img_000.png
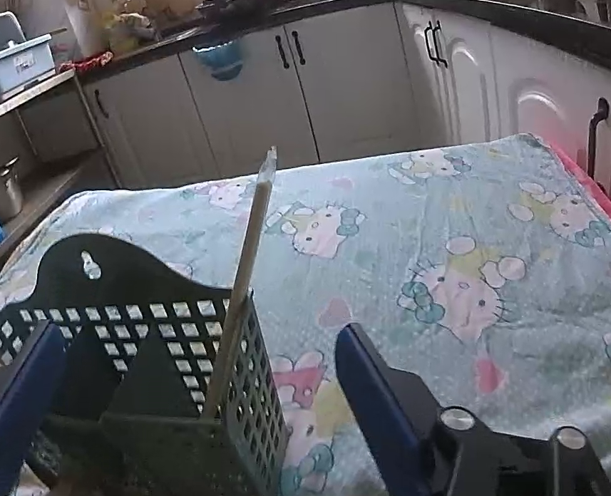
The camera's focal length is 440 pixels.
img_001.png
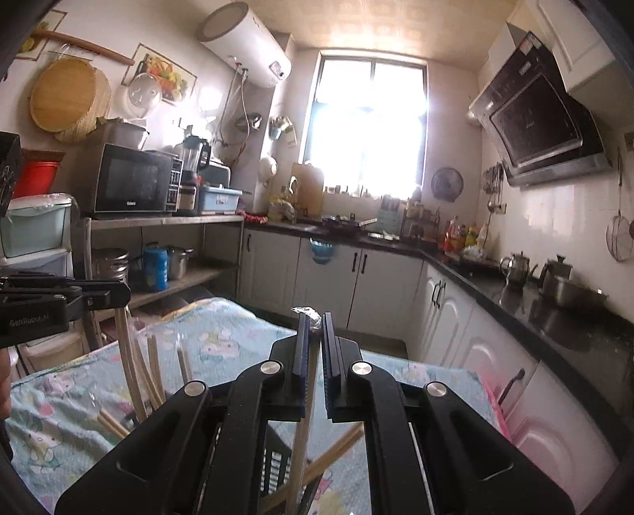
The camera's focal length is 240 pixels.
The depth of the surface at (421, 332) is 1.22 metres.
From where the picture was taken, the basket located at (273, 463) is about 0.15 metres away.
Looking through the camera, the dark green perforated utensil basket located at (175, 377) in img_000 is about 0.24 metres away.
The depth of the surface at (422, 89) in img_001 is 1.81 metres.
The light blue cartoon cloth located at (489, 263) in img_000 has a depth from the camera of 0.37 metres.
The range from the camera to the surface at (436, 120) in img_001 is 1.75 metres.
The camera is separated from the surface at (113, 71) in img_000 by 1.48 metres.
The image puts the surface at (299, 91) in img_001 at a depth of 1.97 metres.
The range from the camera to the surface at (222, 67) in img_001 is 1.35 metres.
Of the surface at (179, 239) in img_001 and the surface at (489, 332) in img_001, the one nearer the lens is the surface at (489, 332) in img_001.
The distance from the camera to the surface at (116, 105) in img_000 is 1.56 metres.
